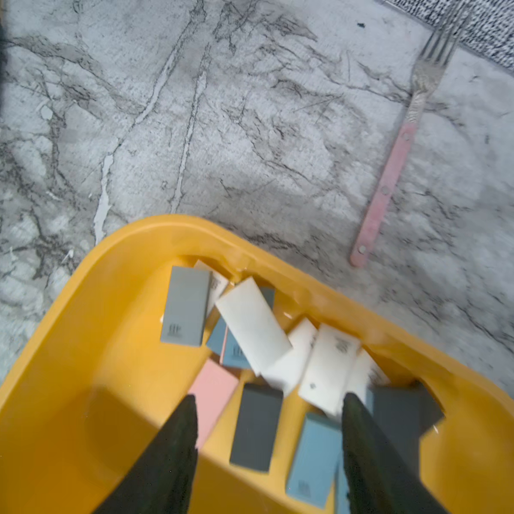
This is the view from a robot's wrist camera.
Would the gripper still be short of the dark grey eraser after advancing 0.02 meters in the direction it points? Yes or no? Answer: yes
Would the gripper still be short of the storage box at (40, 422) after advancing 0.064 meters in the direction it points? Yes or no? Answer: no
Which side of the fingers is the dark grey eraser on, and how far over? [m] No need to be exact. Answer: Best guess: 0.01 meters to the left.
image from the wrist: is it up or down to get on the storage box Answer: The answer is down.
Q: lateral offset of the storage box from the end effector's fingertips. [m] No need to be exact. Answer: Should be 0.12 meters to the left.
